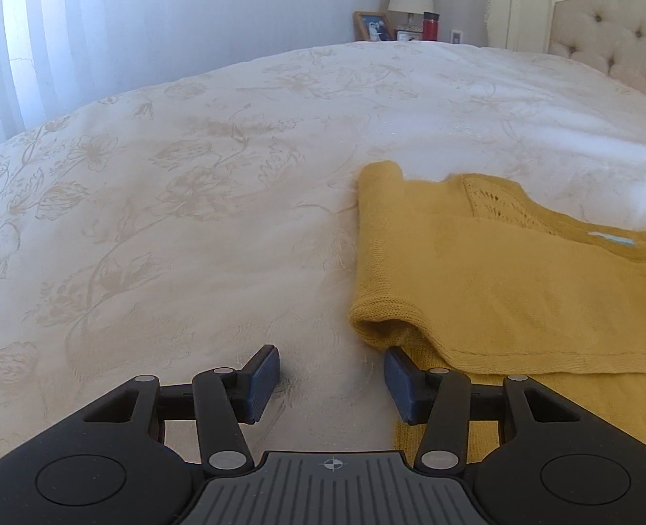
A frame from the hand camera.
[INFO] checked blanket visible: No.
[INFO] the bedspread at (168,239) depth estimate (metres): 0.226
